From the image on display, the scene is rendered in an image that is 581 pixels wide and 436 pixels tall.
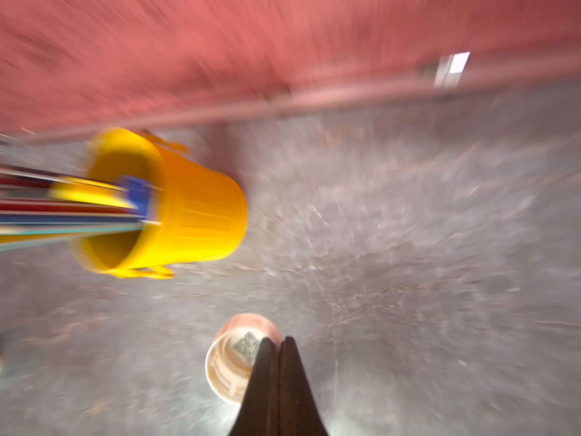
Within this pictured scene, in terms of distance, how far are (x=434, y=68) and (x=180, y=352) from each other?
15.06 inches

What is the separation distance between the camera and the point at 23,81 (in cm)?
28.2

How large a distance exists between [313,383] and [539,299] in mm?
185

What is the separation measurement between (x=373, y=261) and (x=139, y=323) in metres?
0.292

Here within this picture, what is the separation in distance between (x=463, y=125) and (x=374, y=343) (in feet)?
0.616

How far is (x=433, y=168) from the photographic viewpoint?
217 millimetres

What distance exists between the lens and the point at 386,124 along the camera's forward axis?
9.19 inches

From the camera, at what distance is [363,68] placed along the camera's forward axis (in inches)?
9.41

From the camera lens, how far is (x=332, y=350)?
0.747 ft

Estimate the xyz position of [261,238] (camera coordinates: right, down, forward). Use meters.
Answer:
(-0.032, 0.020, 0.262)

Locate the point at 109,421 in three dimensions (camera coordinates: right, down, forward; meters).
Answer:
(-0.232, 0.243, 0.303)

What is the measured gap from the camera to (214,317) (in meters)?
0.270

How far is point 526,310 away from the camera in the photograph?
0.188 meters

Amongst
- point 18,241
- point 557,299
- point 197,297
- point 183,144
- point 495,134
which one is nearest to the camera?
point 18,241

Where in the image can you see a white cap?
(230, 362)

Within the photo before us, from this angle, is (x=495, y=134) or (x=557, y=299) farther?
(x=495, y=134)

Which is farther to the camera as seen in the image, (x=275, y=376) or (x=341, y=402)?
(x=341, y=402)

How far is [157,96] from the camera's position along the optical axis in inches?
11.95
